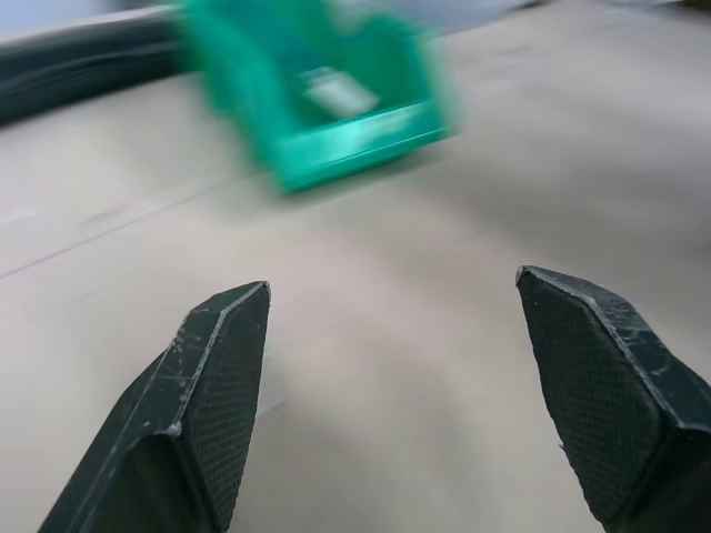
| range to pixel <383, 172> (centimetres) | 26.0 |
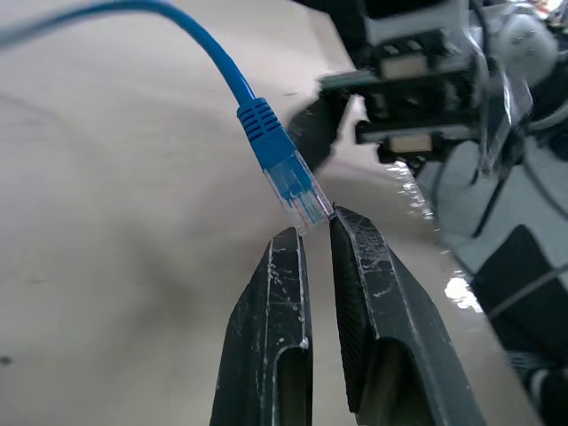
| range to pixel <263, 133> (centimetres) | 11.1 |
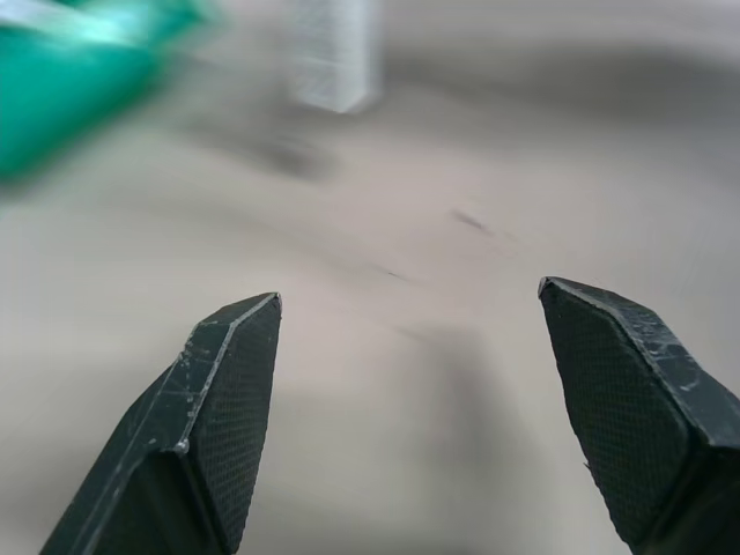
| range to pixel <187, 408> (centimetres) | 6.0 |
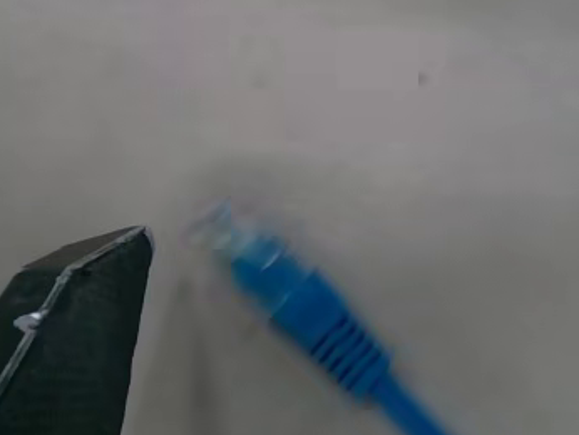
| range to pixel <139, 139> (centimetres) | 12.0 |
